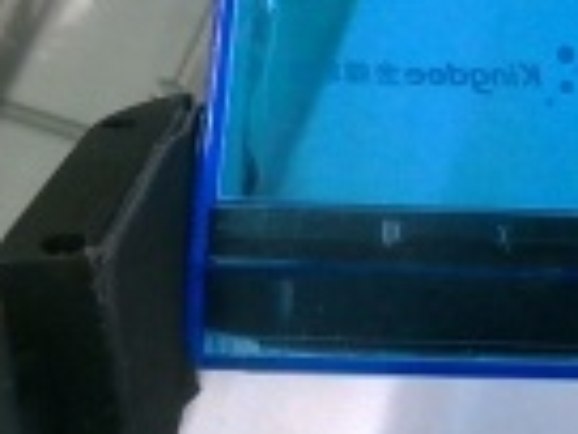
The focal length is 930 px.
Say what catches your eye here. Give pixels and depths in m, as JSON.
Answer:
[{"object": "small blue translucent box", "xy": [452, 112], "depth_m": 0.102}]

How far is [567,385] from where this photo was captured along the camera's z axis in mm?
175

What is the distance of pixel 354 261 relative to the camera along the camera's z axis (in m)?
0.093

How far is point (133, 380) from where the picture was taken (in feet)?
0.270

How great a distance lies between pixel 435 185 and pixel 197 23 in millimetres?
120

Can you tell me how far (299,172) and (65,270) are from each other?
0.033m

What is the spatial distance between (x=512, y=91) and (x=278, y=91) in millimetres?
26

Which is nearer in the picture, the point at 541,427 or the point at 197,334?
the point at 197,334

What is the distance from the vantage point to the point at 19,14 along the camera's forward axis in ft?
0.711

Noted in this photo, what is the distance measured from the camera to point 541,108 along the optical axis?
101mm

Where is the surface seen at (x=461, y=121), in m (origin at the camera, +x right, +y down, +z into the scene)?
(0.019, -0.011, 0.102)

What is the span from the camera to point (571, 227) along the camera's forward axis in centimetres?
9.3

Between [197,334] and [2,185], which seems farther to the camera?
[2,185]

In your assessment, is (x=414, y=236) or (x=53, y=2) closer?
(x=414, y=236)

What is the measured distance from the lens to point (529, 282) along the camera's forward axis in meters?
0.092

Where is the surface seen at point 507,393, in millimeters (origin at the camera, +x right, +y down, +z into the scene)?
(43, 34, 176)

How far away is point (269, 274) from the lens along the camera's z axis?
0.094 meters

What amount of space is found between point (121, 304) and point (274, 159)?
2.9 cm
